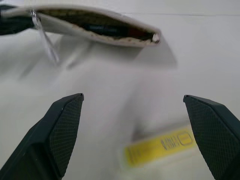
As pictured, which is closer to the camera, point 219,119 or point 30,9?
point 219,119

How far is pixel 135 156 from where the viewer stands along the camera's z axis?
0.440 ft

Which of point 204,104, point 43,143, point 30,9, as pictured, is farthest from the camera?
point 30,9

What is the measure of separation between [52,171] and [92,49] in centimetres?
21.5

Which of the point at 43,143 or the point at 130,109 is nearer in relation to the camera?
the point at 43,143

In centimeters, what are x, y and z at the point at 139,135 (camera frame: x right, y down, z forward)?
(2.1, 4.5, 14.6)

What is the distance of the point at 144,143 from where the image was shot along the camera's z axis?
0.464 ft

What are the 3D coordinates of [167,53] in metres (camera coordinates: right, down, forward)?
(0.073, -0.055, 0.218)

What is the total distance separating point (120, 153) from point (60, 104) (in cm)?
8.5

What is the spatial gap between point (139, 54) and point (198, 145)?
16.5 centimetres

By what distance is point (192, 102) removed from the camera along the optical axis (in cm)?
9.1

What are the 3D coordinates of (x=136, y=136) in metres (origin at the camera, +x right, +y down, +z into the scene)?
(0.019, 0.046, 0.146)

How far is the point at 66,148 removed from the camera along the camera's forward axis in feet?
0.234

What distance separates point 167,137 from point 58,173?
10.7 centimetres

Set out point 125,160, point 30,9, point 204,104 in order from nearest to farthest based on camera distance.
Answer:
point 204,104 → point 125,160 → point 30,9

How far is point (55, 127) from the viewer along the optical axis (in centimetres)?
6.2

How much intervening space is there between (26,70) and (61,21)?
10.0 cm

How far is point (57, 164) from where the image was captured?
62 mm

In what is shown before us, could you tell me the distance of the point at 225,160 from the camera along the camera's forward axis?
0.062 metres

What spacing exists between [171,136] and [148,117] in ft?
0.095

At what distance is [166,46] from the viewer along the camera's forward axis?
0.227 meters

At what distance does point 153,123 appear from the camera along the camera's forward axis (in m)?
0.152

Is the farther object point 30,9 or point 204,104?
point 30,9
